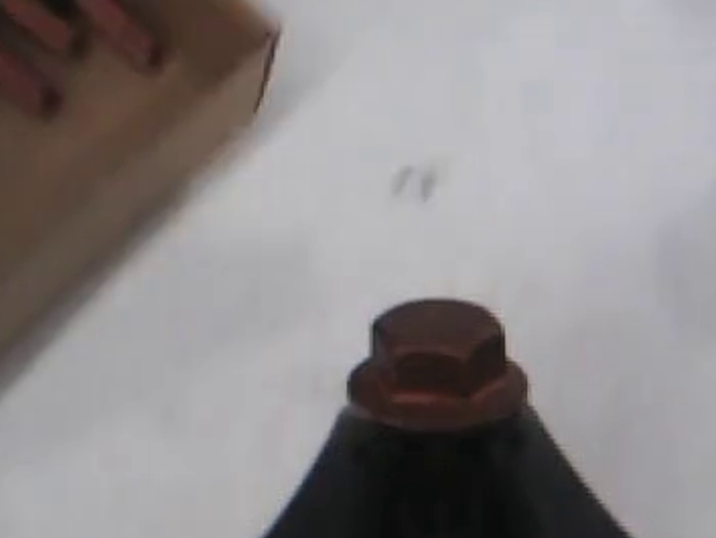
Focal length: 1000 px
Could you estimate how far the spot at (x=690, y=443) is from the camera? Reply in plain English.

In camera coordinates, the spot at (x=690, y=443) has a depth of 33.5cm.

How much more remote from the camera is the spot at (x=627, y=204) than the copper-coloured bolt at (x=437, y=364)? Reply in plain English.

Seen from the camera, the spot at (x=627, y=204) lies further off than the copper-coloured bolt at (x=437, y=364) by about 24.9cm.

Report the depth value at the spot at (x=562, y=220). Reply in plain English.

The distance from the camera to the spot at (x=562, y=220) is 34.4cm.

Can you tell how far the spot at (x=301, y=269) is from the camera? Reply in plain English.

The spot at (x=301, y=269) lies at roughly 31.8cm from the camera.

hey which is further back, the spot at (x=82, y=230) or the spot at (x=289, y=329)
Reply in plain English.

Of the spot at (x=82, y=230) and the spot at (x=289, y=329), the one sitting further away is the spot at (x=289, y=329).

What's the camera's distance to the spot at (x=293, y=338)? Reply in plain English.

The estimated depth of the spot at (x=293, y=338) from the camera is 31.2cm.

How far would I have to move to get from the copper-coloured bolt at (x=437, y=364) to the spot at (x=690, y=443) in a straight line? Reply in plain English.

Going straight from the copper-coloured bolt at (x=437, y=364) to the spot at (x=690, y=443) covers 25.9cm.

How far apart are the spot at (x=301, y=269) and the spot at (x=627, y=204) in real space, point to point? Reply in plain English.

The spot at (x=301, y=269) and the spot at (x=627, y=204) are 12.1cm apart.

